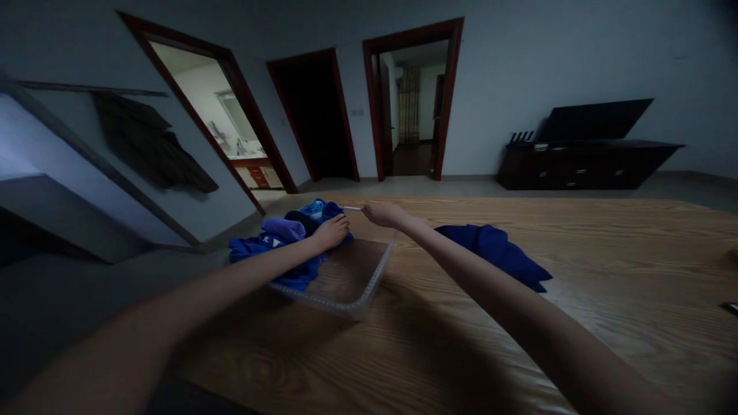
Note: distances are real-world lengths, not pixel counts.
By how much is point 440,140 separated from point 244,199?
259.2cm

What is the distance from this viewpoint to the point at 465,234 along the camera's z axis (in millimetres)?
455

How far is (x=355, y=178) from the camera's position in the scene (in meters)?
3.001

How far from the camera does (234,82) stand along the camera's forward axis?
1.805m

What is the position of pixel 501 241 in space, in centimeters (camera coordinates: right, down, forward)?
(31.4, 10.8, 40.7)

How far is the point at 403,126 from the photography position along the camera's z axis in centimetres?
588.5

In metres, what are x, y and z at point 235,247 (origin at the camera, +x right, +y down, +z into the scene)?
(-0.248, 0.106, 0.338)

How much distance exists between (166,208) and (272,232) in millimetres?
1780

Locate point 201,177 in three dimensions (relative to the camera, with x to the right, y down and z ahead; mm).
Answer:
(-1392, -325, 1507)

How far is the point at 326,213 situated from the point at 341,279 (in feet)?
0.723

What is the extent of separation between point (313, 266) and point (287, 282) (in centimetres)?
8.4

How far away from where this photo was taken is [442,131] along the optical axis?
2.165m

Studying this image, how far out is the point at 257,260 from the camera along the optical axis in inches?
11.22

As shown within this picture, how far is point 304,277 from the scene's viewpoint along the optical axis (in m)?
0.388

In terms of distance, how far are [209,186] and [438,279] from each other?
2031mm

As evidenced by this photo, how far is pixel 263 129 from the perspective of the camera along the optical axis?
2.227 m

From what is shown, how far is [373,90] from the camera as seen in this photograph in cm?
203.9
